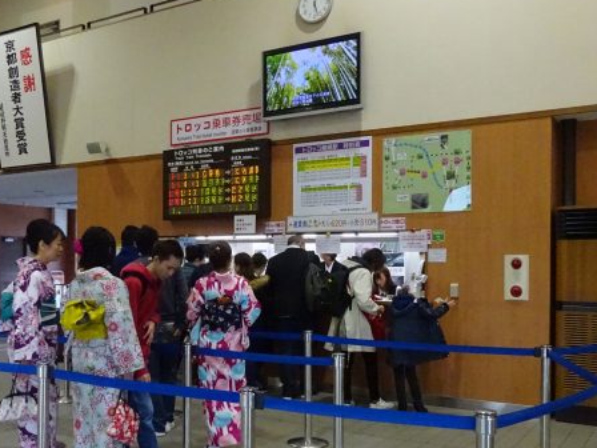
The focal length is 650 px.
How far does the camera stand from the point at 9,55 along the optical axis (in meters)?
9.40

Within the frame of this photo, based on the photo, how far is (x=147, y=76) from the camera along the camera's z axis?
336 inches

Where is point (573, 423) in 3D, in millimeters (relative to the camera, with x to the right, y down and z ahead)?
(2455, 1794, 5977)

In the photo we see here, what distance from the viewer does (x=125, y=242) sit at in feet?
16.9

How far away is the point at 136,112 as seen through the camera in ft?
28.2

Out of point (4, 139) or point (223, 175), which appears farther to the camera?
point (4, 139)

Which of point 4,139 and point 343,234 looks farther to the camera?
point 4,139

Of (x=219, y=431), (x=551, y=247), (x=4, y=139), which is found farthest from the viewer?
(x=4, y=139)

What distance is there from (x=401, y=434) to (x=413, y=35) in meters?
3.88

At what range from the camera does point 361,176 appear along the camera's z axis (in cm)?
694

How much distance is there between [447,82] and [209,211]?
9.54 feet

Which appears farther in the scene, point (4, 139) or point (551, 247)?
point (4, 139)

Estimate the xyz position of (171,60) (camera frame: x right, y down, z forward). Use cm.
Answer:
(-164, -210, 836)

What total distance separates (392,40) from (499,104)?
1.30 metres

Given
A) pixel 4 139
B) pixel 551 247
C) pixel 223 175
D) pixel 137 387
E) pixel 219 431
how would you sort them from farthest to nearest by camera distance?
1. pixel 4 139
2. pixel 223 175
3. pixel 551 247
4. pixel 219 431
5. pixel 137 387

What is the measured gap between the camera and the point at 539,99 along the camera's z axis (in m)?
6.19

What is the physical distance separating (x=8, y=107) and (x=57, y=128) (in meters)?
0.92

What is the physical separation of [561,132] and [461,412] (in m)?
2.83

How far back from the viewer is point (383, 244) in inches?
279

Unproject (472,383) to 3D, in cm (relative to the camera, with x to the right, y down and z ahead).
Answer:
(166, 154, 633)

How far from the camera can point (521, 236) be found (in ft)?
20.3

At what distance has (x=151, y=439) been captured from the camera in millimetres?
3901

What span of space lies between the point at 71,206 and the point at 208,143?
8020mm
